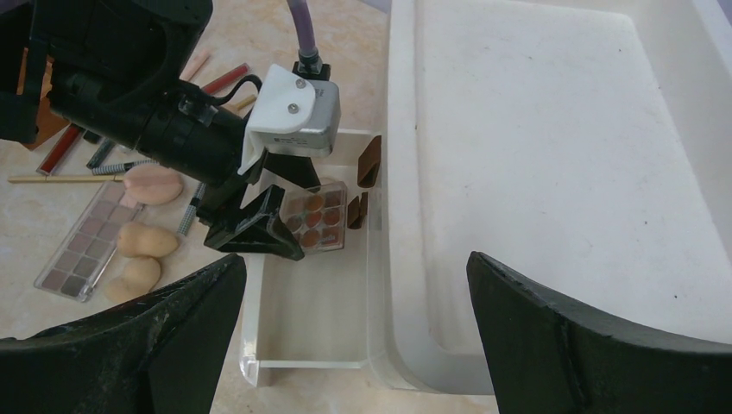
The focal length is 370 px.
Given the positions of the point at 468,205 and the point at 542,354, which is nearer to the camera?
the point at 542,354

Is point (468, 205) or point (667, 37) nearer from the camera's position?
point (468, 205)

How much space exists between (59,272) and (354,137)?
1.122 feet

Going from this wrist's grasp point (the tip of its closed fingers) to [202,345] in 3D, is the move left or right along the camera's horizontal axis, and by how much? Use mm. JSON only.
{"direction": "left", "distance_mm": 44}

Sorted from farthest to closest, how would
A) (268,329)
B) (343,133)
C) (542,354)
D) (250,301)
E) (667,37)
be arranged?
1. (343,133)
2. (268,329)
3. (250,301)
4. (667,37)
5. (542,354)

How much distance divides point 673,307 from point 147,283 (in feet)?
1.37

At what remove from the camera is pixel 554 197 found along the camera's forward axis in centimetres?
20.0

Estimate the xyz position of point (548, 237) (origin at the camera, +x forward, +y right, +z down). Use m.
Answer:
(0.190, 0.093, 0.014)

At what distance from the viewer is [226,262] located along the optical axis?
129 mm

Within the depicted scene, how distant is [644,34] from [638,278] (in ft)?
0.61

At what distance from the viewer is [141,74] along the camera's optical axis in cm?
21.1

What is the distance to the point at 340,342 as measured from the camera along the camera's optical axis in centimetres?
38.4

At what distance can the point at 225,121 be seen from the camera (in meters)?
0.26

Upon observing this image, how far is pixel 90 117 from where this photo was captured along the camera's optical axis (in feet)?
0.73

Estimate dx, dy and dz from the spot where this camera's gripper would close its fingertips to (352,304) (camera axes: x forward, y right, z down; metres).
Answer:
(0.251, -0.011, 0.082)

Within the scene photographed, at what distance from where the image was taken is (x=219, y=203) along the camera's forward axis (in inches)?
11.08

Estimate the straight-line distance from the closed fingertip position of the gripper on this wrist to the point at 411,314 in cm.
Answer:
3.4

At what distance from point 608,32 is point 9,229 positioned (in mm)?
595

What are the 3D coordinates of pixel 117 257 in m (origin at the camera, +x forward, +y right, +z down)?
(0.399, -0.268, 0.052)

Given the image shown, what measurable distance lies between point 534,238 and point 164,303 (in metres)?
0.17

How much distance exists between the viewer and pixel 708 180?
21.1 centimetres

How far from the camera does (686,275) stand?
18.9 cm

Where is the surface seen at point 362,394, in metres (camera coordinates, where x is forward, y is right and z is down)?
(0.367, -0.003, 0.183)

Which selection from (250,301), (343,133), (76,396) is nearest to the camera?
(76,396)

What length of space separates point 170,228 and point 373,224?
267 millimetres

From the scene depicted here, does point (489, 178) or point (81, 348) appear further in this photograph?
point (489, 178)

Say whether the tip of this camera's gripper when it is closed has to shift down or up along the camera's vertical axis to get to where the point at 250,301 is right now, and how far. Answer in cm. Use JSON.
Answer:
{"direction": "down", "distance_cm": 5.9}
